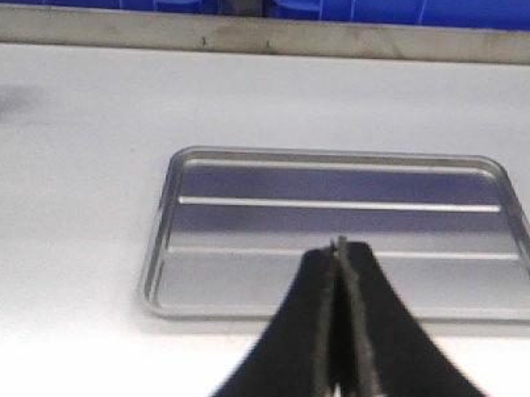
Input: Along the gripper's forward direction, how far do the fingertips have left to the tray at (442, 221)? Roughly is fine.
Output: That'd be 28 centimetres.
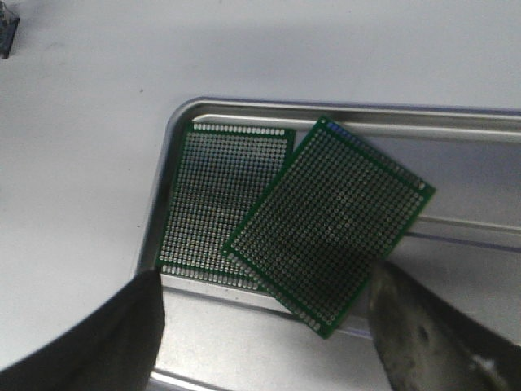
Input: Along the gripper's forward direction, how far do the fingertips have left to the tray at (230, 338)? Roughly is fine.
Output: That'd be 5 centimetres.
